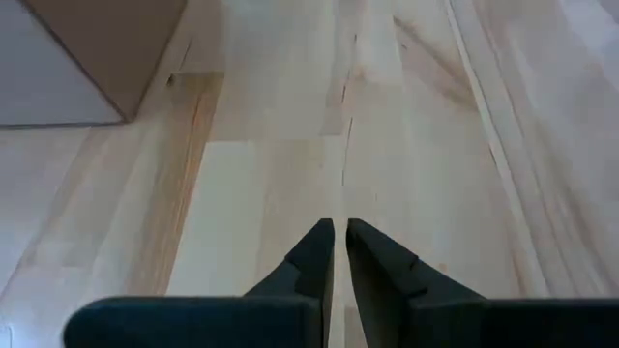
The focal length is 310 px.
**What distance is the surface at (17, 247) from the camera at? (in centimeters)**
It's about 18.0 cm away.

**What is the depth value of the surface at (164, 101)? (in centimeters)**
Somewhere near 23.5 cm.

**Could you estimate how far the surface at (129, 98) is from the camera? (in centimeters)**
Depth: 22.0 cm.

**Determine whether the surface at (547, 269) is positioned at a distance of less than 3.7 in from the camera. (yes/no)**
no

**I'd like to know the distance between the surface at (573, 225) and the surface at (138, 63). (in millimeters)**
Looks like 296 mm.

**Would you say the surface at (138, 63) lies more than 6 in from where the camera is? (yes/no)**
yes

